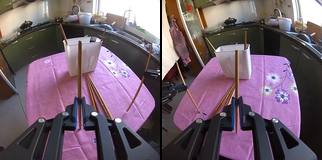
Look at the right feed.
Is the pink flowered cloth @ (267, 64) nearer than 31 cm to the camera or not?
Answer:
no
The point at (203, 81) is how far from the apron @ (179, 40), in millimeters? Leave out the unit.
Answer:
1111
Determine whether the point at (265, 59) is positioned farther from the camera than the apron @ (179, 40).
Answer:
no
